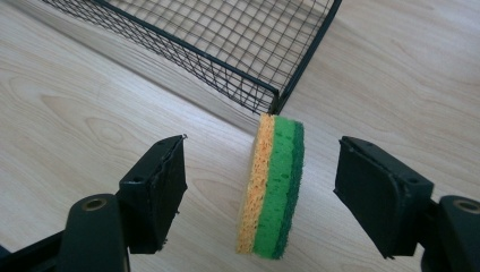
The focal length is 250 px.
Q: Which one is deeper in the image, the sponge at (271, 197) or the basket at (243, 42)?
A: That would be the basket.
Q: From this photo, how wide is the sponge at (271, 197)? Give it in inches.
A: 1.0 inches or so.
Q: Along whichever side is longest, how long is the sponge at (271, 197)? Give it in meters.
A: Estimated 0.074 meters.
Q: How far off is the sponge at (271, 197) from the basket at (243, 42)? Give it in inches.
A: I'd say 7.4 inches.
